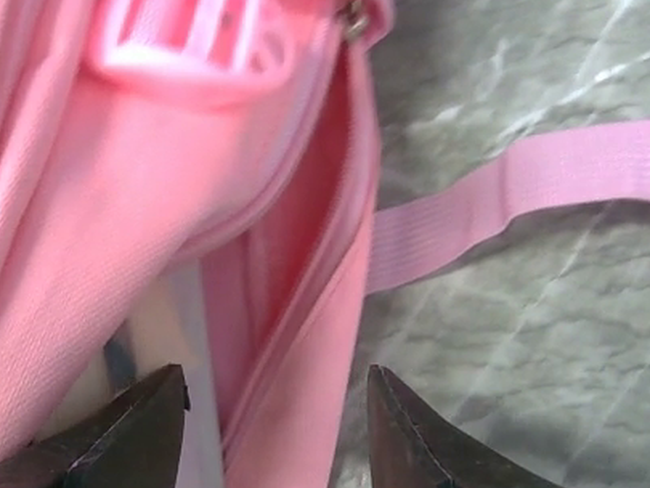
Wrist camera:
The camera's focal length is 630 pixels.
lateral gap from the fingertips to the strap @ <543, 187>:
7.7 cm right.
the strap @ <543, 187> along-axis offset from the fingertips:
6.3 cm.
